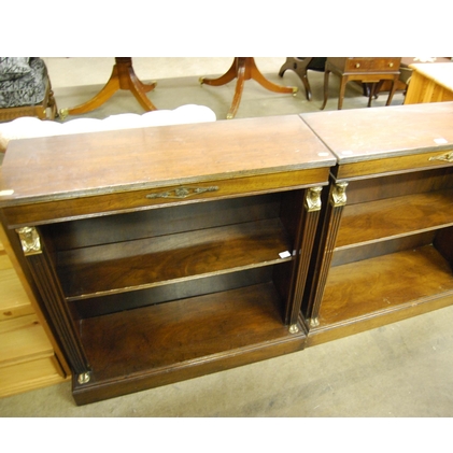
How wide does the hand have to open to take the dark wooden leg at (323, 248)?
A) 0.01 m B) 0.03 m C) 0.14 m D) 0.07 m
D
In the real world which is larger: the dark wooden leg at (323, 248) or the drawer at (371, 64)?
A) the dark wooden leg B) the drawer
A
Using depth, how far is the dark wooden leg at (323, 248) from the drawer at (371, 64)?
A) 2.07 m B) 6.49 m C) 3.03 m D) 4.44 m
A
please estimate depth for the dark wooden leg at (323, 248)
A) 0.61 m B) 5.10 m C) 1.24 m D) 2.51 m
D
